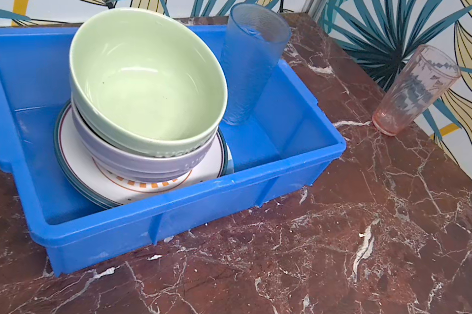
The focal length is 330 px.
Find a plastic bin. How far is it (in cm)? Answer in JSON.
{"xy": [286, 145], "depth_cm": 49.9}
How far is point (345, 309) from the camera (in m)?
0.409
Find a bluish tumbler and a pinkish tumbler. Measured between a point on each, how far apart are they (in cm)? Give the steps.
Bluish tumbler: at (259, 30), depth ≈ 46.0 cm
Pinkish tumbler: at (430, 73), depth ≈ 54.9 cm
Difference across the image ≈ 29.3 cm
Depth difference = 54.9 - 46.0 = 8.9 cm
Total distance = sqrt(difference across the image^2 + depth difference^2) = sqrt(29.3^2 + 8.9^2) = 30.6 cm
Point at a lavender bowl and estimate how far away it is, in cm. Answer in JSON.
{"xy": [151, 170], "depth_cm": 33.0}
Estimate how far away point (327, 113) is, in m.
0.629
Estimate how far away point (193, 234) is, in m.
0.401
